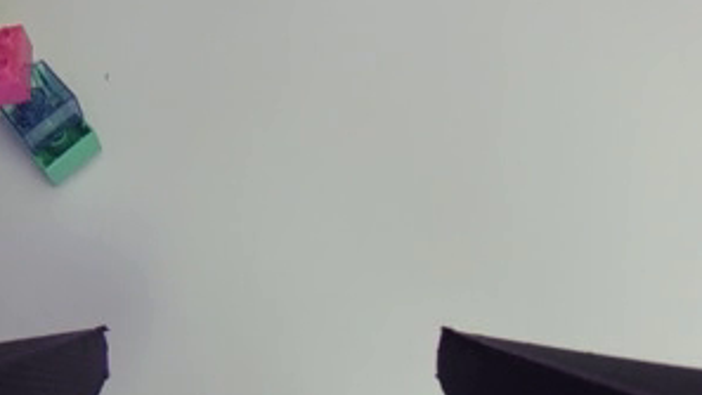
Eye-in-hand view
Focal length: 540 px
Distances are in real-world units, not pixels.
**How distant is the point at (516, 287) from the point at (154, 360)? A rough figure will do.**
Around 19 cm.

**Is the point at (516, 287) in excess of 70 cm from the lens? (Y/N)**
N.

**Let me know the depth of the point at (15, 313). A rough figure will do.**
About 21 cm from the camera.

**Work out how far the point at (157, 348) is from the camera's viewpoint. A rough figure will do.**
It's about 23 cm away.

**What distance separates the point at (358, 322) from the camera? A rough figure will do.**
Close to 25 cm.

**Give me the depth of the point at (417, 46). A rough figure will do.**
Around 32 cm.

